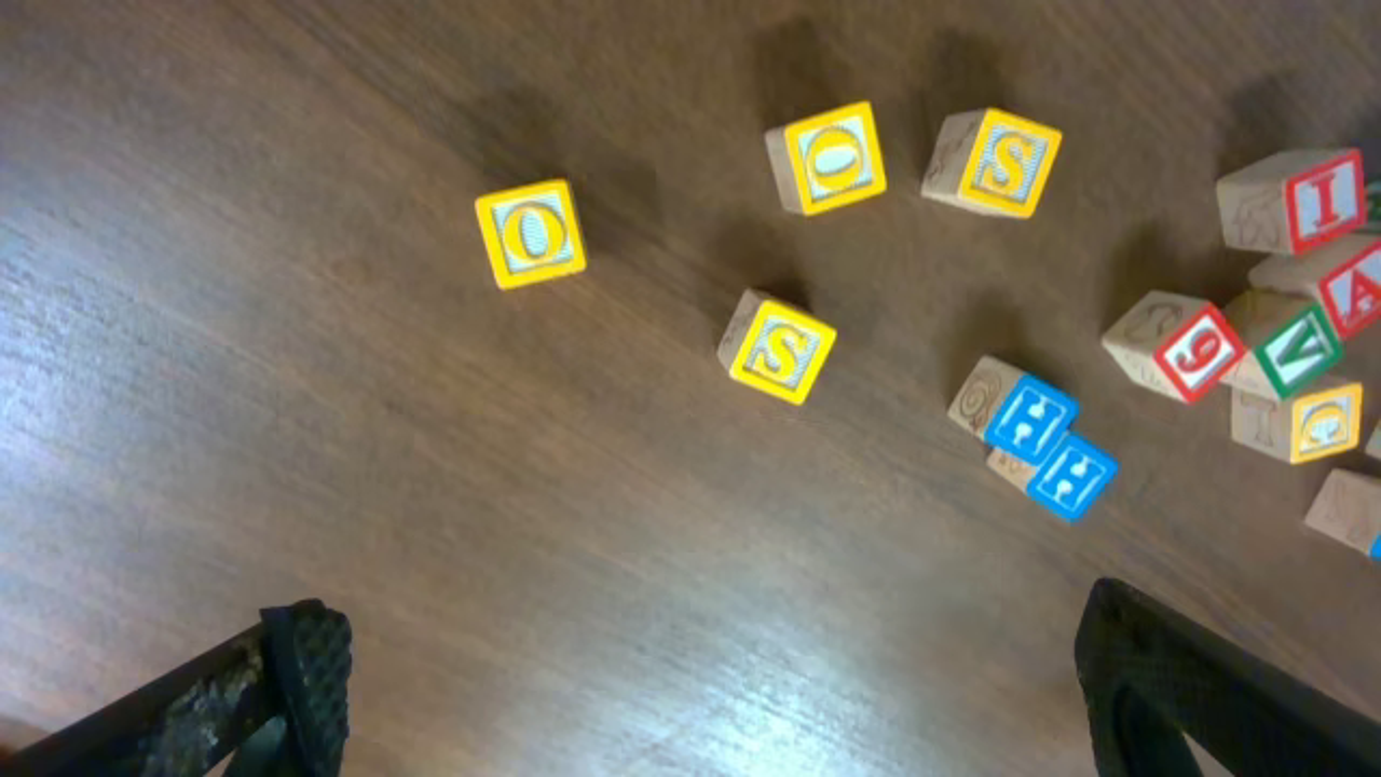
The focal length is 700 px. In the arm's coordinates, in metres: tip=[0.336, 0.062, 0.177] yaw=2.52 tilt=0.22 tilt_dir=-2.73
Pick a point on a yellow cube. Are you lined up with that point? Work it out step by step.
Yellow cube: pixel (529, 225)
Spot straight below the gripper: (635, 349)
Gap right in the picture ≈ -0.035 m
Gap up in the picture ≈ 0.049 m
Picture right, in the arm's axes = (cos(yaw), sin(yaw)) = (cos(2.52), sin(2.52)) = (-0.813, 0.582)
Picture up, in the arm's axes = (-sin(yaw), cos(yaw)) = (-0.582, -0.813)
Move = gap right × picture right + gap up × picture up = -0.035 × (-0.813, 0.582) + 0.049 × (-0.582, -0.813) = (0.000, -0.060) m
Goal = tip + move = (0.336, 0.062) + (0.000, -0.060) = (0.336, 0.002) m
Length of the move = √(0.000² + (-0.060)²) = 0.060 m
Lined up (within 0.02 m)? 0.060 ≥ 0.02, so no
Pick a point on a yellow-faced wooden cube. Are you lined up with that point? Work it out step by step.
Yellow-faced wooden cube: pixel (780, 342)
Spot straight below the gripper: (635, 349)
Gap right in the picture ≈ 0.050 m
Gap up in the picture ≈ 0.009 m
Picture right, in the arm's axes = (cos(yaw), sin(yaw)) = (cos(2.52), sin(2.52)) = (-0.813, 0.582)
Picture up, in the arm's axes = (-sin(yaw), cos(yaw)) = (-0.582, -0.813)
Move = gap right × picture right + gap up × picture up = 0.050 × (-0.813, 0.582) + 0.009 × (-0.582, -0.813) = (-0.046, 0.022) m
Goal = tip + move = (0.336, 0.062) + (-0.046, 0.022) = (0.290, 0.084) m
Length of the move = √((-0.046)² + 0.022²) = 0.051 m
Lined up (within 0.02 m)? 0.051 ≥ 0.02, so no
